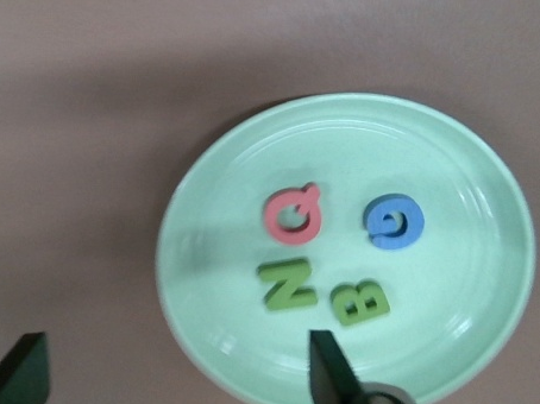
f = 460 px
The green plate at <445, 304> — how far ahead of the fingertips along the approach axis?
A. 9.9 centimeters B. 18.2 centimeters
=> A
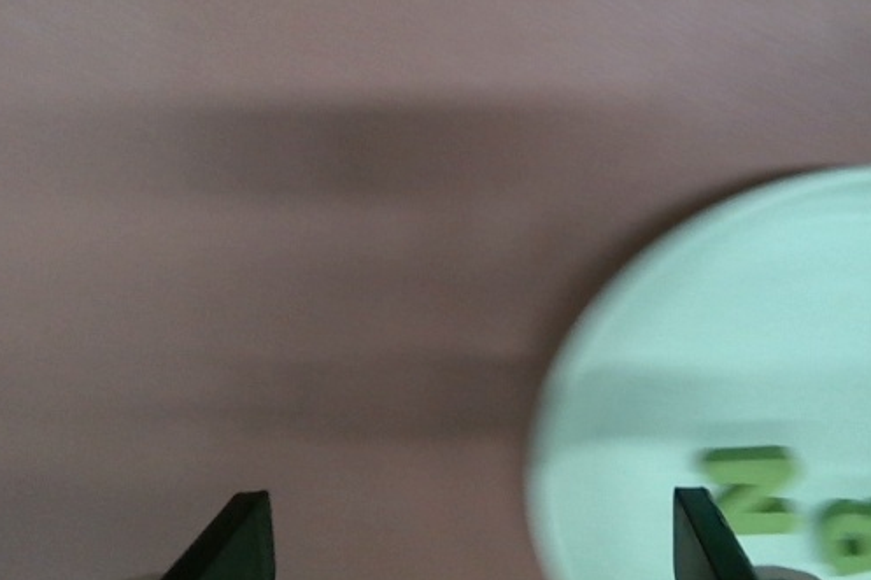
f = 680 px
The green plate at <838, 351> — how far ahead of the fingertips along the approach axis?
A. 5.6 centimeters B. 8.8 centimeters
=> A
